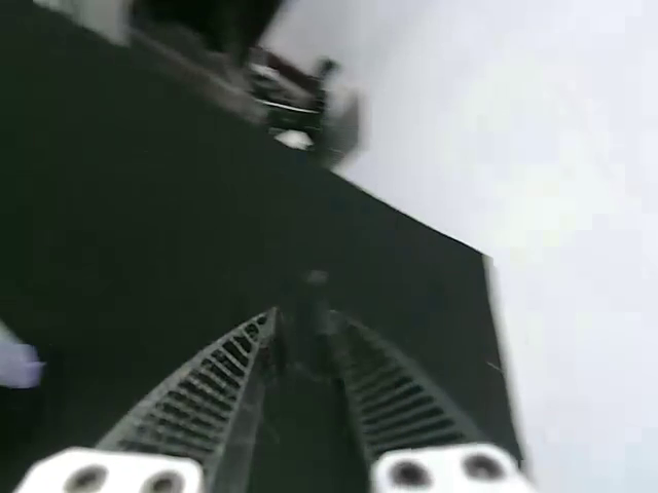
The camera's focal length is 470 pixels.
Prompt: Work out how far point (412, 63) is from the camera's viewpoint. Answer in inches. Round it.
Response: 41 inches

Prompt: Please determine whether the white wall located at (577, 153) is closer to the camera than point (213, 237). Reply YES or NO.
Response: NO

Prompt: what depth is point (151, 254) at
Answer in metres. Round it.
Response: 0.40 metres

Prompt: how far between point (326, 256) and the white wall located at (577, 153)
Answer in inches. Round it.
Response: 18 inches

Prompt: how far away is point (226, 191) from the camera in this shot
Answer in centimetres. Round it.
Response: 47 centimetres

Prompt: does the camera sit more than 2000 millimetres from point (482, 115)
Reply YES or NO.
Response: NO

